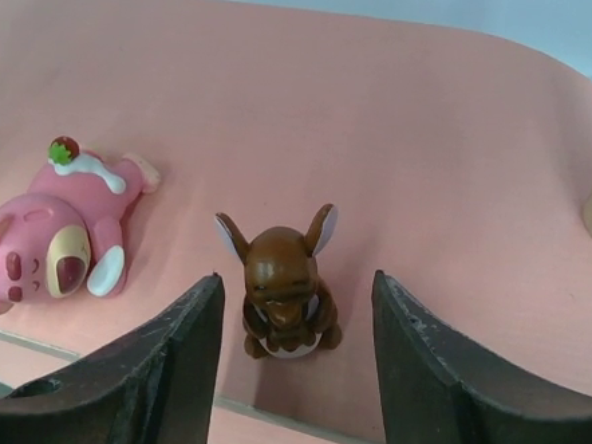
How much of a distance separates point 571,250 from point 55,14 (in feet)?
0.84

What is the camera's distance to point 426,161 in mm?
193

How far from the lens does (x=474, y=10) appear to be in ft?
1.53

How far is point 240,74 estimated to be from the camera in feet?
0.74

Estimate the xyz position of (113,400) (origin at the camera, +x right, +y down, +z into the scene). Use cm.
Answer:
(-2.4, 2.3, 6.9)

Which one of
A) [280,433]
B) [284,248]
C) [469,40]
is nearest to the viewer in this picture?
[284,248]

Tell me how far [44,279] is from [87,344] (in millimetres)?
25

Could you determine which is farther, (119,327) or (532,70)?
(532,70)

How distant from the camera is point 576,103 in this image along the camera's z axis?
20.2 cm

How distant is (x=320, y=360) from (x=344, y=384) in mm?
10

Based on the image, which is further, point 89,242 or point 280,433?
point 280,433

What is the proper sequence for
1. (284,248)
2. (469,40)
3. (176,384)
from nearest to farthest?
(176,384)
(284,248)
(469,40)

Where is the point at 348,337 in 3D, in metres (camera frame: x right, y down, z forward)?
(0.016, 0.035, 0.159)

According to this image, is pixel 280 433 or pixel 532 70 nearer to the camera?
pixel 532 70

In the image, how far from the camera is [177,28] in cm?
24.8

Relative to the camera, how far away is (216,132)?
0.689ft

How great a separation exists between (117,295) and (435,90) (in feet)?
0.48

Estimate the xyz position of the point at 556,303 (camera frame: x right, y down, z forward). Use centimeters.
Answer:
(8.0, 2.5, 15.8)

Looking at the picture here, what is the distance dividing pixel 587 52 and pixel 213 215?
1.431 feet

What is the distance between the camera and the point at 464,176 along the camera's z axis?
187 millimetres

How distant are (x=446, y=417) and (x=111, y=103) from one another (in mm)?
197

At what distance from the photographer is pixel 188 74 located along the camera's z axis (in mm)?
230

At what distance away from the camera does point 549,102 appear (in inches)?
8.01
